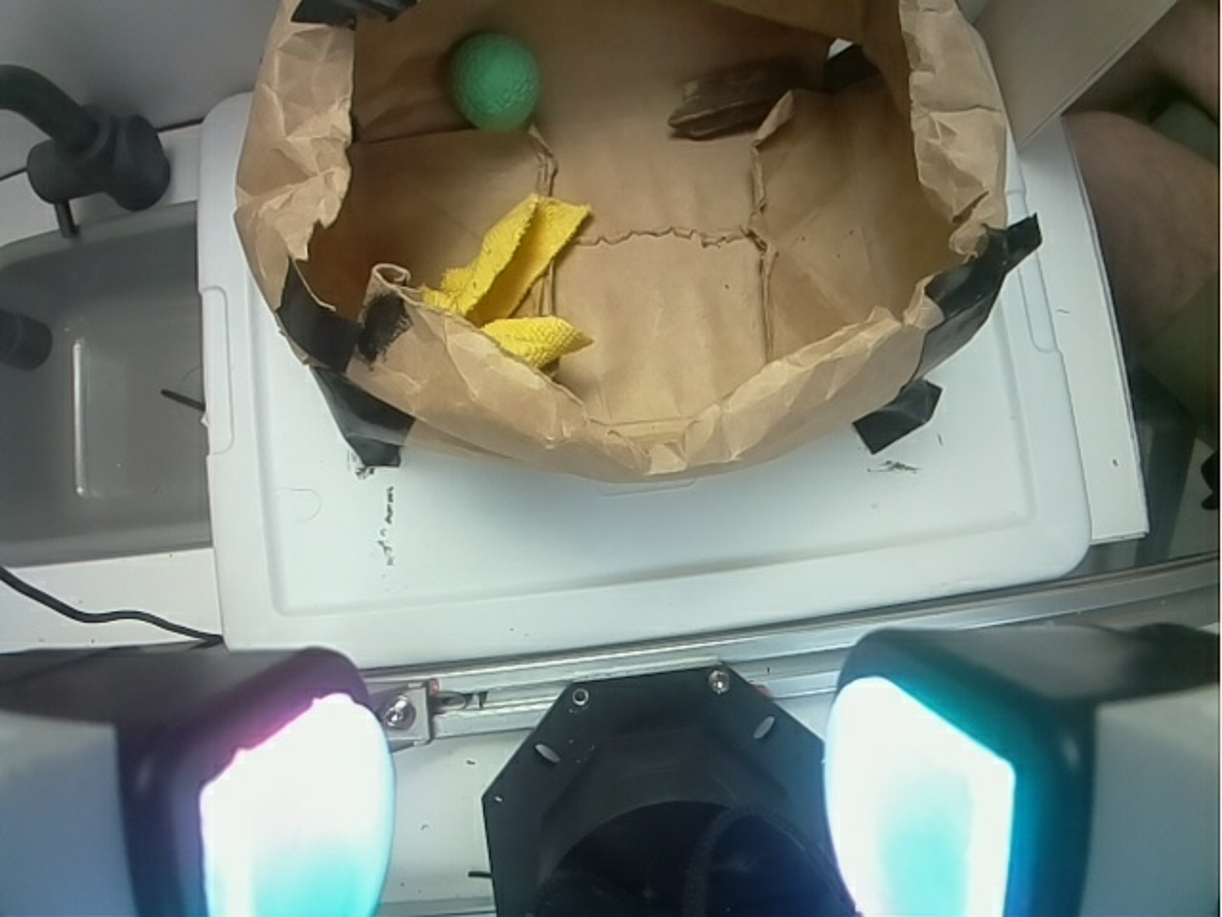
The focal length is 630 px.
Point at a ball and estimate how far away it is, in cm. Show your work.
Location: (495, 83)
Endpoints: (447, 82), (541, 82)
Apparent span = 541 - 447 = 94 px
True span ≈ 4.1 cm
Depth = focal length × true span / apparent span = 630 × 4.1 / 94 = 27.5 cm
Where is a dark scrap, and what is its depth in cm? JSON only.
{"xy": [737, 102], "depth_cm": 28.4}
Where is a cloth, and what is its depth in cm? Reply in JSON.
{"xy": [510, 266], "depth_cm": 28.2}
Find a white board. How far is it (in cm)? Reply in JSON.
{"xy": [631, 554], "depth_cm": 29.0}
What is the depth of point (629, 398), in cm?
28.9
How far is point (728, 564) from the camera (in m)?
0.289
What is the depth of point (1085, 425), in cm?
29.0
